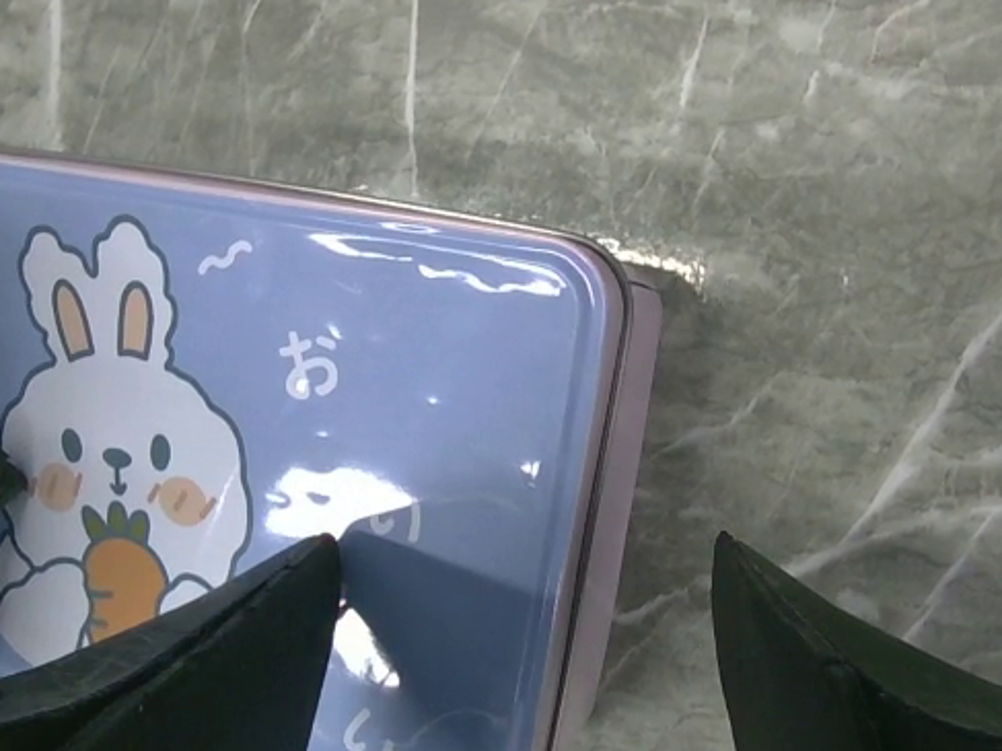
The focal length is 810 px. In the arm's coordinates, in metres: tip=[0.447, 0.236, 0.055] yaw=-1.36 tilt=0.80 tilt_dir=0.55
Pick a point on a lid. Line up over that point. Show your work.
Lid: pixel (221, 371)
Going straight down, the gripper lands at: (521, 558)
Offset right in the image ≈ -0.057 m
Offset up in the image ≈ 0.035 m
Image right, in the arm's axes = (cos(yaw), sin(yaw)) = (cos(-1.36), sin(-1.36)) = (0.209, -0.978)
Image up, in the arm's axes = (-sin(yaw), cos(yaw)) = (0.978, 0.209)
Move = offset right * image right + offset up * image up = -0.057 * (0.209, -0.978) + 0.035 * (0.978, 0.209) = (0.022, 0.063) m
New position = tip + move = (0.447, 0.236) + (0.022, 0.063) = (0.469, 0.299) m
Distance to move = sqrt(0.022^2 + 0.063^2) = 0.067 m
Already lined up (within 0.02 m)? 0.067 >= 0.02, so no
